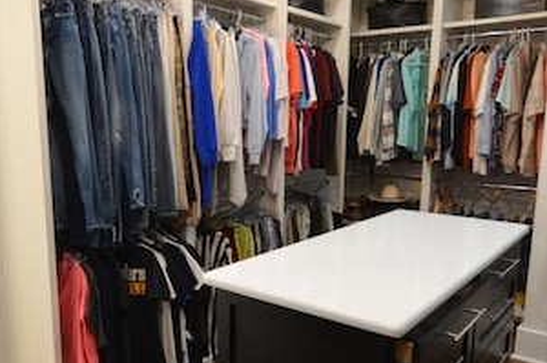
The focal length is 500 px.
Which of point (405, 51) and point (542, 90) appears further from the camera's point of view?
point (405, 51)

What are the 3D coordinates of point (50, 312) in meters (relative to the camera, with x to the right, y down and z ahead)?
(-0.87, 0.52, 1.97)

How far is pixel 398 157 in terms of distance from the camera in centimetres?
355

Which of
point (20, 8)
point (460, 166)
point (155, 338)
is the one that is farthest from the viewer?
point (460, 166)

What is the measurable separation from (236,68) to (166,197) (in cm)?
75

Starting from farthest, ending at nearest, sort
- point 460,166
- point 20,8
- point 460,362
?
point 460,166 → point 20,8 → point 460,362

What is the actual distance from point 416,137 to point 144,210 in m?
2.04

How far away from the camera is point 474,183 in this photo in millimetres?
3590

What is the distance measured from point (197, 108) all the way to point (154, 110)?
0.24 m

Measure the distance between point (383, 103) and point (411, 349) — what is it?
255cm

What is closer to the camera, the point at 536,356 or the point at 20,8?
the point at 20,8

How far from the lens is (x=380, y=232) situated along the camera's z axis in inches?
76.1

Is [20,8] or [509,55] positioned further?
[509,55]

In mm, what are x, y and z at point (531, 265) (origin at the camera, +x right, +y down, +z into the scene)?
(1436, 468, 2704)

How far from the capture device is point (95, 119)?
77.7 inches

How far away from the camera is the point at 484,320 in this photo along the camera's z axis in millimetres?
1658

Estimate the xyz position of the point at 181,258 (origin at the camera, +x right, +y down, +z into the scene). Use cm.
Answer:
(-42, 35, 227)

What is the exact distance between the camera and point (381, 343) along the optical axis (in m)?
1.13

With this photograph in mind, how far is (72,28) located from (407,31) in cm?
239

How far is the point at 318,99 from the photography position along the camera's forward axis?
3.14 metres

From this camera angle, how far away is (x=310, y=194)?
372 centimetres

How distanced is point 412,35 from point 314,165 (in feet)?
4.35

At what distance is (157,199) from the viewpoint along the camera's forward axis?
7.33 feet
